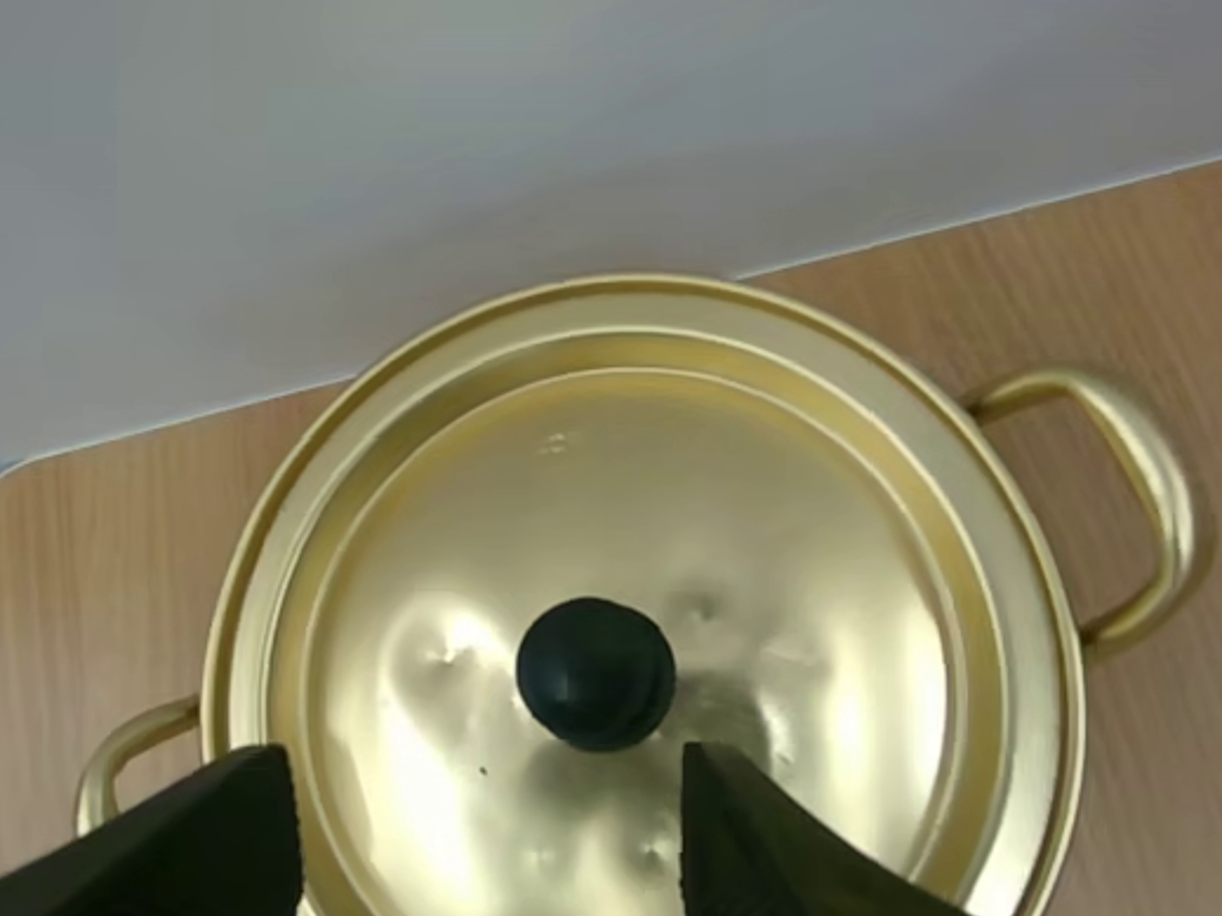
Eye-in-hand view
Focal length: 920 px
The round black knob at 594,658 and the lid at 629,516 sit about 0.04 metres from each other.
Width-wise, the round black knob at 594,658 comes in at 0.03 metres.
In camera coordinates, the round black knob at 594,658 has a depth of 0.16 metres.
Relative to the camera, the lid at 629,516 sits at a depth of 0.19 metres.
